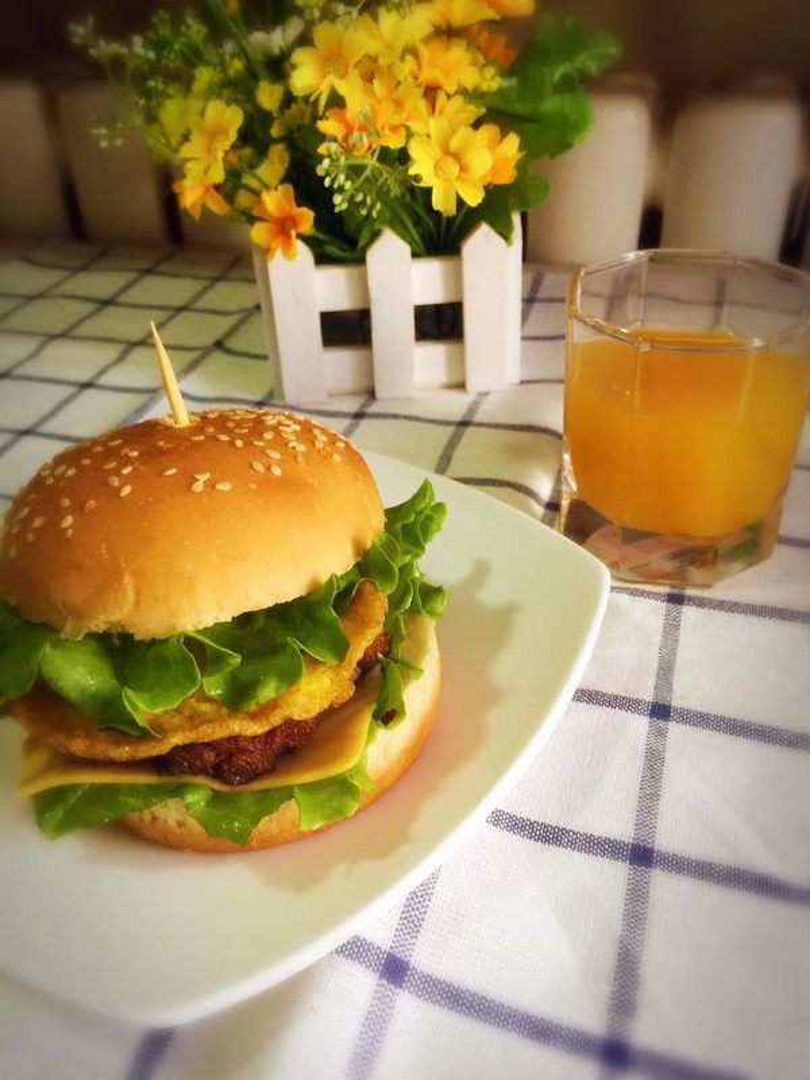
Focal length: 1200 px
Of the pair the white picket fence planter and the beef patty, the one farther out is the white picket fence planter.
Measured from the camera, the green lettuce leaf at (203, 805) is 30 centimetres away.
Of the surface at (293, 735) and the surface at (704, 222), the one farther from the camera is the surface at (704, 222).
